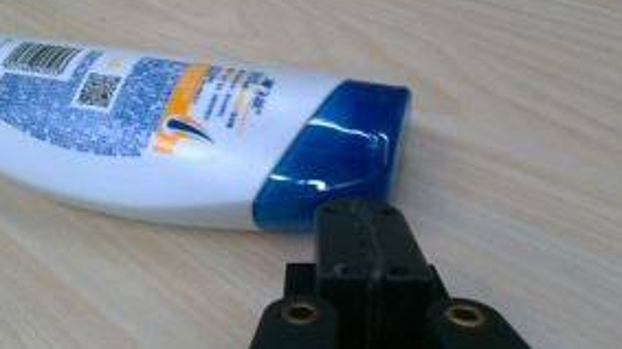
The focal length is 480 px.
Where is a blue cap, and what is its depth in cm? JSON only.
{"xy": [337, 156], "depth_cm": 13.5}
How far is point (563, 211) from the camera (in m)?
0.154
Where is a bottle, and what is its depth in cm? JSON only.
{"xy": [128, 124], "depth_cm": 14.7}
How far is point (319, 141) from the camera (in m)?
0.136
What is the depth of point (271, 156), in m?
0.137
